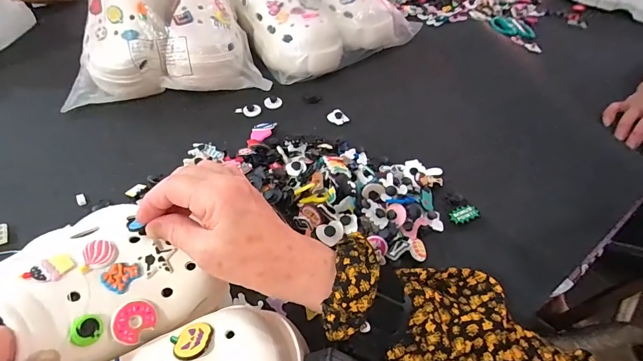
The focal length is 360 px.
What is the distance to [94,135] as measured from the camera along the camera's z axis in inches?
19.06

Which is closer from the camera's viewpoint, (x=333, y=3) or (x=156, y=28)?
(x=156, y=28)

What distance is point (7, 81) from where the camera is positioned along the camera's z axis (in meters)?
0.57

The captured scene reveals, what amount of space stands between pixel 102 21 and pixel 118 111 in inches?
5.11

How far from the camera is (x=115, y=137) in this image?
0.48 m

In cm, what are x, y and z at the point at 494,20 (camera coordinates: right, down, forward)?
(36.9, -34.3, 79.6)

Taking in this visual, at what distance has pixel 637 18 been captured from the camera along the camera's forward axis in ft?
2.88

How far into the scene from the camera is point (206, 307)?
1.008ft

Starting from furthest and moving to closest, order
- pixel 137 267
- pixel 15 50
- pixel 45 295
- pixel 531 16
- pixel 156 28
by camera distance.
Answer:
pixel 531 16
pixel 15 50
pixel 156 28
pixel 137 267
pixel 45 295

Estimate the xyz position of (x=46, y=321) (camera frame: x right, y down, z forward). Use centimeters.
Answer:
(-16.5, 8.5, 21.0)

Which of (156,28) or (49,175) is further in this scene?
(156,28)

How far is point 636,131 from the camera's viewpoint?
54.3cm

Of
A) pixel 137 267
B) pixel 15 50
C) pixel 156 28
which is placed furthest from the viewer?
pixel 15 50

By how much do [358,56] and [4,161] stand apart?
53.9 cm

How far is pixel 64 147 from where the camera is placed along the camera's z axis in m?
0.46

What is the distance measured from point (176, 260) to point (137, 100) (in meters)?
0.37

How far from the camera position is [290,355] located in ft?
0.85

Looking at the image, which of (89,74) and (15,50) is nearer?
(89,74)

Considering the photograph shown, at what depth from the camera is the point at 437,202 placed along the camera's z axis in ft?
1.42

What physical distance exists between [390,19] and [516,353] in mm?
570

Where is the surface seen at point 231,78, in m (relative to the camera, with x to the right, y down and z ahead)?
(-0.137, -0.153, 0.543)

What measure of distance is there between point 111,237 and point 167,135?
25.9cm

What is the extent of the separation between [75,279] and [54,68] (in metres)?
0.56
